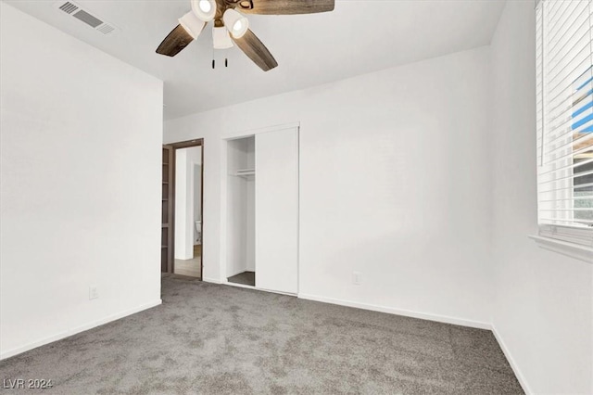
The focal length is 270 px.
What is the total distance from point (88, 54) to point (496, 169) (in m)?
3.95

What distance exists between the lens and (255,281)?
156 inches

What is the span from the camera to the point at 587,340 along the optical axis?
1071mm

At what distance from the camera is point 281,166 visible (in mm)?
3713

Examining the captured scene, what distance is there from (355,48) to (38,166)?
9.82 feet

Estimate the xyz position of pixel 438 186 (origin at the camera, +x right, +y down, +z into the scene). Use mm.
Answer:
(1455, -109, 2770)

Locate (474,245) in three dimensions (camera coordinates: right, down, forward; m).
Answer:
(1.72, 0.46, 2.61)

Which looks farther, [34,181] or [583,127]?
[34,181]

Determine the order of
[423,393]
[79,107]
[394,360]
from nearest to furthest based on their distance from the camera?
[423,393], [394,360], [79,107]

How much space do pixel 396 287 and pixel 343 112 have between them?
2099mm

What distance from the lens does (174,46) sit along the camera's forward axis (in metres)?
2.09

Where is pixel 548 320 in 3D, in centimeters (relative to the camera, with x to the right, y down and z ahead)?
(129, 63, 139)

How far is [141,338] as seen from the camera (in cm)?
235

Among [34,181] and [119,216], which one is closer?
[34,181]

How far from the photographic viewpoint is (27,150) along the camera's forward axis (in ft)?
7.14

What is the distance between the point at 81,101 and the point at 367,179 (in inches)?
117

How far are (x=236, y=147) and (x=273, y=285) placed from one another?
2.27 meters

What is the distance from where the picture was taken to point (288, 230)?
3.63 metres

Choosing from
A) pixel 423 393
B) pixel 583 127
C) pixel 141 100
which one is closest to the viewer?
pixel 583 127

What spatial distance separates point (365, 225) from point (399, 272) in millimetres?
607

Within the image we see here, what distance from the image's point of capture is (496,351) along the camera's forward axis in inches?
84.3

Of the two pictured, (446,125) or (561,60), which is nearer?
(561,60)

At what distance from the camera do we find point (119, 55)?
9.12ft
